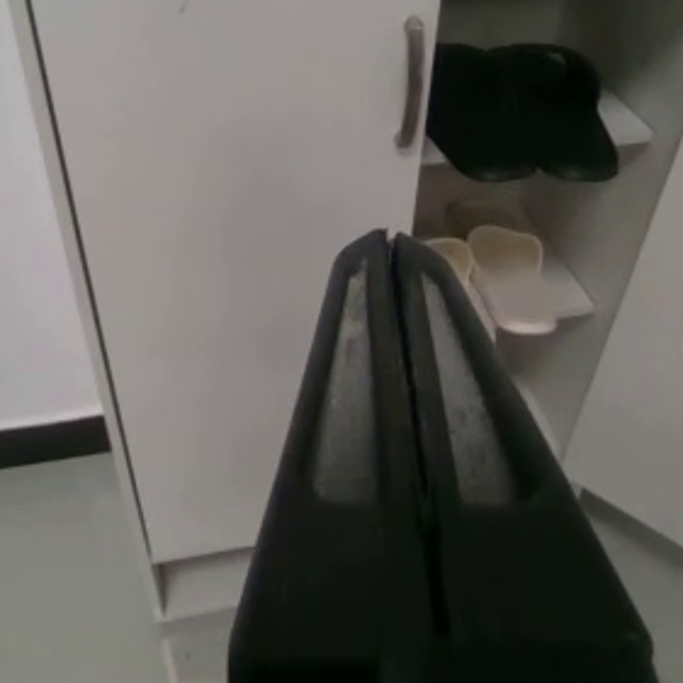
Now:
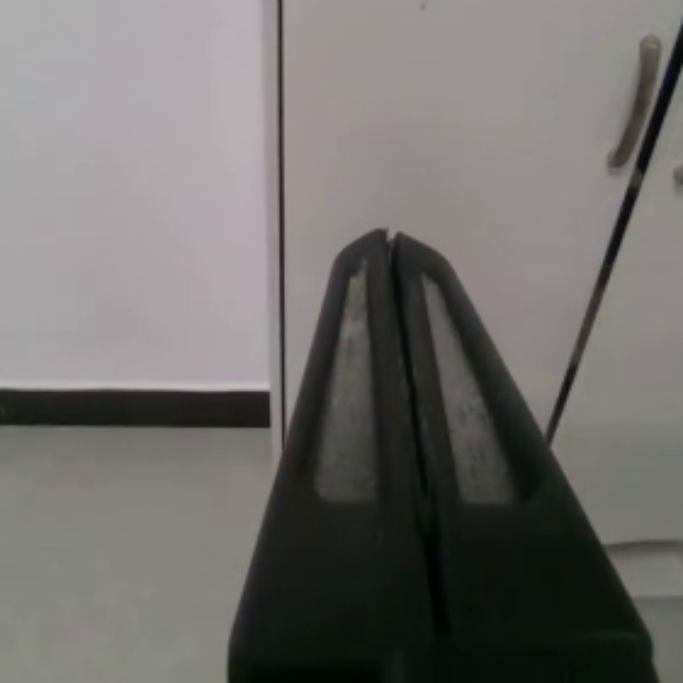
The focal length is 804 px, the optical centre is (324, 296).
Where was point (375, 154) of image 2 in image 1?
[162, 162]
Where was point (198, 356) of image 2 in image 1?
[39, 388]
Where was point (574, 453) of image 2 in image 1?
hidden
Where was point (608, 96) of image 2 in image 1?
[384, 79]
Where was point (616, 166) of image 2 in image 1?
[404, 146]
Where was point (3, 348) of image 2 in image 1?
out of view
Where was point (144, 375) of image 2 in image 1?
out of view
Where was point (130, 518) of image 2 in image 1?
out of view
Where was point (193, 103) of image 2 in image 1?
out of view
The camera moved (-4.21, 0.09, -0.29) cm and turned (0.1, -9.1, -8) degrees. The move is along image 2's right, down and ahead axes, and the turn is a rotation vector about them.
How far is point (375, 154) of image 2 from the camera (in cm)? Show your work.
Same point in image 1: (162, 162)
Lens distortion: small
Corrected for the turn = (162, 162) rotated by (-0.1, 9.1, 8) degrees = (311, 154)
Parallax in x = 311 − 375 = -64 px
Pixels from centre = 311 − 324 = -13 px
Depth = (focal length × move right − pixels from centre × move ahead) / parallax = (804 × (-4.21) − (-13) × (-0.29)) / (-64) = (-3384.84 − 3.77) / (-64) = -3388.61 / (-64) = 52.9 cm
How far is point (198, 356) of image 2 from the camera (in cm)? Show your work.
Same point in image 1: (39, 388)
Lens distortion: small
Corrected for the turn = (39, 388) rotated by (-0.1, 9.1, 8) degrees = (166, 355)
Parallax in x = 166 − 198 = -32 px
Pixels from centre = 166 − 324 = -158 px
Depth = (focal length × move right − pixels from centre × move ahead) / parallax = (804 × (-4.21) − (-158) × (-0.29)) / (-32) = (-3384.84 − 45.82) / (-32) = -3430.66 / (-32) = 107.2 cm
